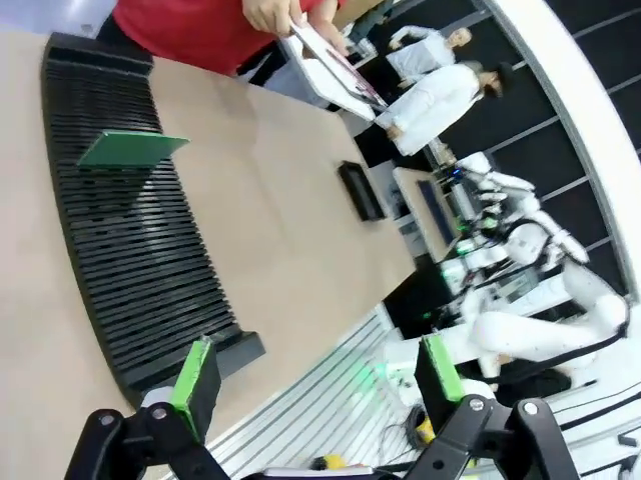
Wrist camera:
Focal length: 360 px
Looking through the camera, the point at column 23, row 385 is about 22 centimetres away.
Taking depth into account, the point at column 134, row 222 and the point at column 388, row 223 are 88 centimetres apart.
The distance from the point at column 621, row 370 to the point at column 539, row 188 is 269 centimetres.
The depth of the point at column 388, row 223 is 115 centimetres.
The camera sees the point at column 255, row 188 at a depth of 64 centimetres.
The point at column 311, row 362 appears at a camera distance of 57 centimetres.
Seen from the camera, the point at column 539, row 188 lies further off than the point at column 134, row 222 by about 400 centimetres.
